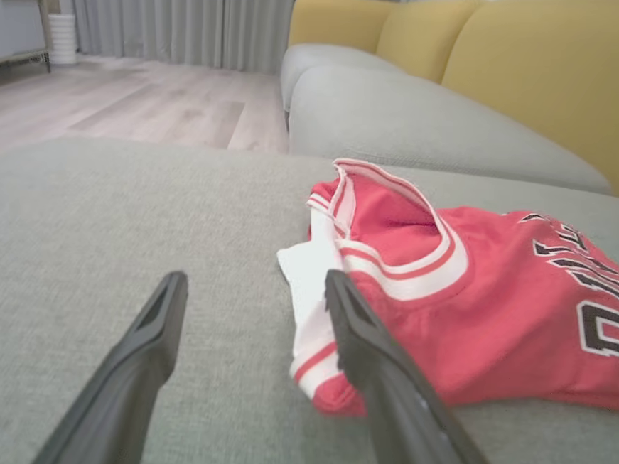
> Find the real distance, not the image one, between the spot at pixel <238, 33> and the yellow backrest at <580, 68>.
2.97 m
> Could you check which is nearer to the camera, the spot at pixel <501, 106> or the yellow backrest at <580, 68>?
The yellow backrest at <580, 68>
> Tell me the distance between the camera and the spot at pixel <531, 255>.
0.22 m
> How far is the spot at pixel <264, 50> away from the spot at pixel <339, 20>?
1.02 m
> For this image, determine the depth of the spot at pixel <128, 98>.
1.99 m
